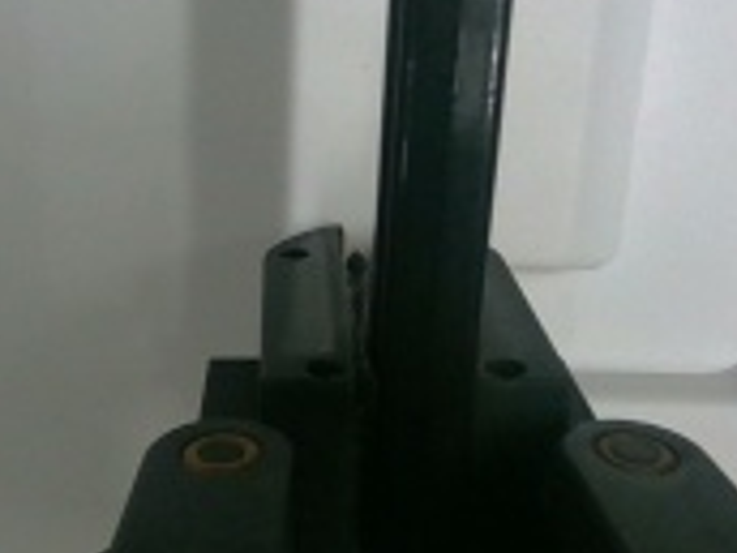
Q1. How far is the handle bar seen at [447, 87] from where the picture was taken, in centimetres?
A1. 7.4 centimetres

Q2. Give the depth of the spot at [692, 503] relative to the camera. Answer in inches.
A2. 2.8 inches

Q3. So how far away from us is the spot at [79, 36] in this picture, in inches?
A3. 6.1 inches

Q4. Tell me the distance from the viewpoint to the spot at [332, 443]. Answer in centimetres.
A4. 8.1 centimetres

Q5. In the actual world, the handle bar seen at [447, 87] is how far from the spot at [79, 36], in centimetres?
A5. 10.3 centimetres

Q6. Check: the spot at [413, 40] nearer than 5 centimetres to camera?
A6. No

